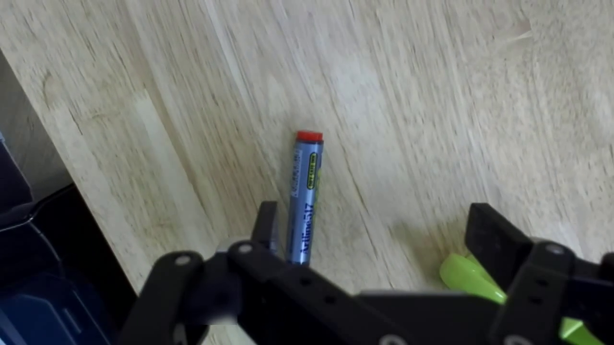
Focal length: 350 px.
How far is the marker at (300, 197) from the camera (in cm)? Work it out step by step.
Actual size ≈ 1.7 cm
Opposite edges: (291, 196), (315, 199)
Size in pixels = √((315 − 291)² + (199 − 196)²) = 24 px
Distance from the camera = focal length × actual size / size in pixels = 350 × 1.7 / 24 = 24.8 cm
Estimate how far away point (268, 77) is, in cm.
23.3
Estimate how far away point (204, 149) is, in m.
0.238
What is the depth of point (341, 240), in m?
0.259
